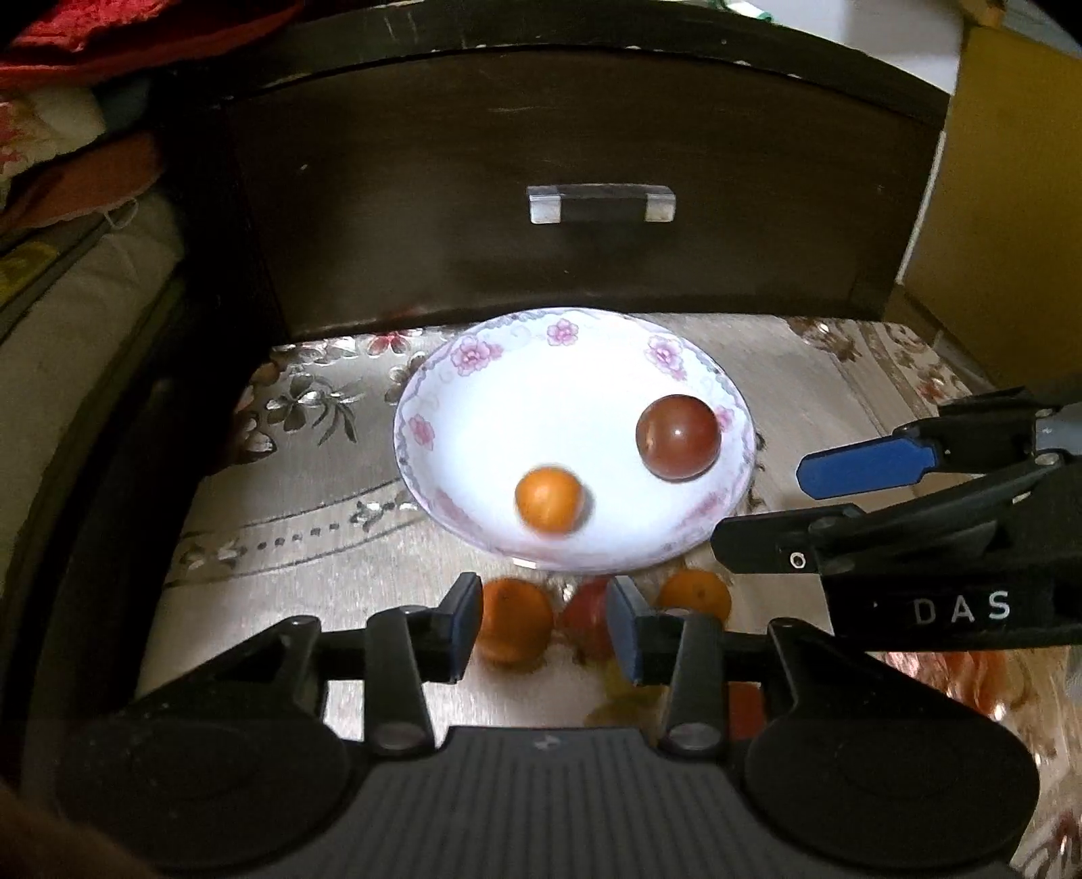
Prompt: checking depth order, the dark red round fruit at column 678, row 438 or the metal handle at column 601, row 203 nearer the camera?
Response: That's the dark red round fruit.

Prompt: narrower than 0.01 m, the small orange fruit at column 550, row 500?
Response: no

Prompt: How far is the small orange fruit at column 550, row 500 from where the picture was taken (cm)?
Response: Estimated at 22.4 cm.

